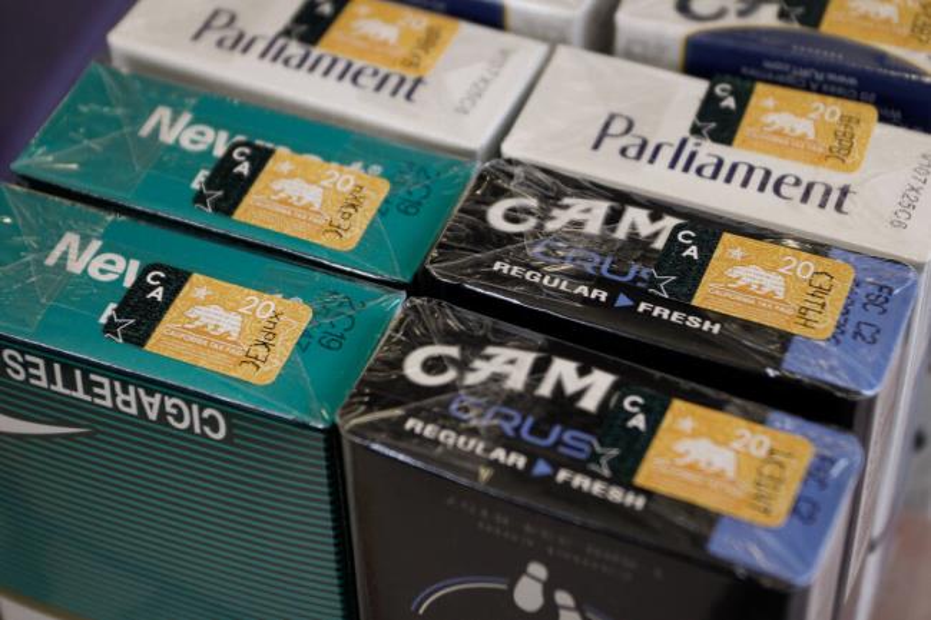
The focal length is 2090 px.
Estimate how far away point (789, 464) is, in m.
0.225
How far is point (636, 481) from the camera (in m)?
0.224
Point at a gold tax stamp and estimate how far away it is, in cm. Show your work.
Pixel: (725, 464)
Edges: (649, 447), (802, 481)
Span in pixels = √((802 − 649)² + (481 − 447)²) = 157 px
Physical span ≈ 1.7 cm
Depth = focal length × physical span ÷ span in pixels = 2090 × 1.7 ÷ 157 = 22.6 cm
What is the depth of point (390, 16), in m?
0.287
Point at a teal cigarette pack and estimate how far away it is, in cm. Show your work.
Pixel: (249, 172)
Edges: (43, 129), (447, 215)
Span in pixels = √((447 − 43)² + (215 − 129)²) = 413 px
Physical span ≈ 5.2 cm
Depth = focal length × physical span ÷ span in pixels = 2090 × 5.2 ÷ 413 = 26.3 cm
